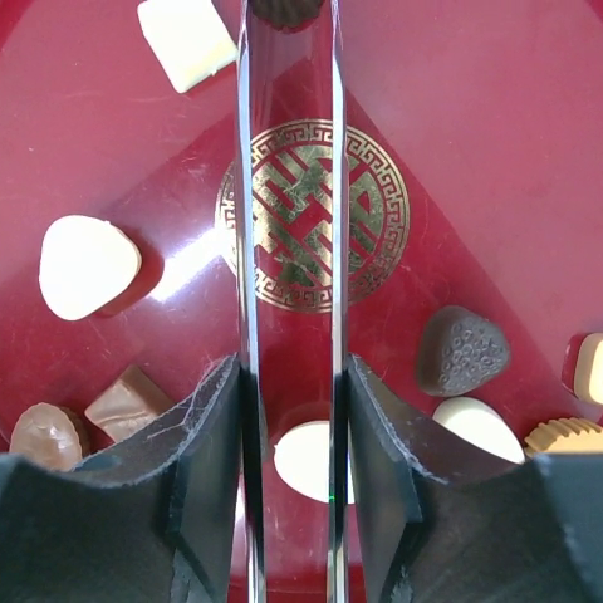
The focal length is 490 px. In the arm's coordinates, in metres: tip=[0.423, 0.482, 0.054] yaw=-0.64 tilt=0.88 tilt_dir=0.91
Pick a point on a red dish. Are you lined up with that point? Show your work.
Red dish: at (526, 135)
Spot straight below the gripper: (292, 361)
Offset right in the image ≈ 0.087 m
Offset up in the image ≈ 0.081 m
Image right, in the arm's axes = (cos(yaw), sin(yaw)) = (cos(-0.64), sin(-0.64)) = (0.802, -0.597)
Image up, in the arm's axes = (-sin(yaw), cos(yaw)) = (0.597, 0.802)
Move = offset right · image right + offset up · image up = 0.087 · (0.802, -0.597) + 0.081 · (0.597, 0.802) = (0.118, 0.013) m
Goal = tip + move = (0.423, 0.482) + (0.118, 0.013) = (0.541, 0.495) m
Distance to move = √(0.118² + 0.013²) = 0.119 m
Lined up (within 0.02 m)? 0.119 ≥ 0.02, so no
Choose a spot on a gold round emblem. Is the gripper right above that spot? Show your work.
Gold round emblem: at (293, 153)
Spot straight below the gripper: (292, 361)
Offset right in the image ≈ 0.001 m
Offset up in the image ≈ 0.074 m
Image right, in the arm's axes = (cos(yaw), sin(yaw)) = (cos(-0.64), sin(-0.64)) = (0.802, -0.597)
Image up, in the arm's axes = (-sin(yaw), cos(yaw)) = (0.597, 0.802)
Move = offset right · image right + offset up · image up = 0.001 · (0.802, -0.597) + 0.074 · (0.597, 0.802) = (0.045, 0.059) m
Goal = tip + move = (0.423, 0.482) + (0.045, 0.059) = (0.468, 0.541) m
Distance to move = √(0.045² + 0.059²) = 0.074 m
Lined up (within 0.02 m)? 0.074 ≥ 0.02, so no
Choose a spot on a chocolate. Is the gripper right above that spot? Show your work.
Chocolate: at (462, 352)
Spot straight below the gripper: (292, 361)
Offset right in the image ≈ 0.056 m
Offset up in the image ≈ 0.003 m
Image right, in the arm's axes = (cos(yaw), sin(yaw)) = (cos(-0.64), sin(-0.64)) = (0.802, -0.597)
Image up, in the arm's axes = (-sin(yaw), cos(yaw)) = (0.597, 0.802)
Move = offset right · image right + offset up · image up = 0.056 · (0.802, -0.597) + 0.003 · (0.597, 0.802) = (0.047, -0.031) m
Goal = tip + move = (0.423, 0.482) + (0.047, -0.031) = (0.470, 0.451) m
Distance to move = √(0.047² + (-0.031)²) = 0.056 m
Lined up (within 0.02 m)? 0.056 ≥ 0.02, so no
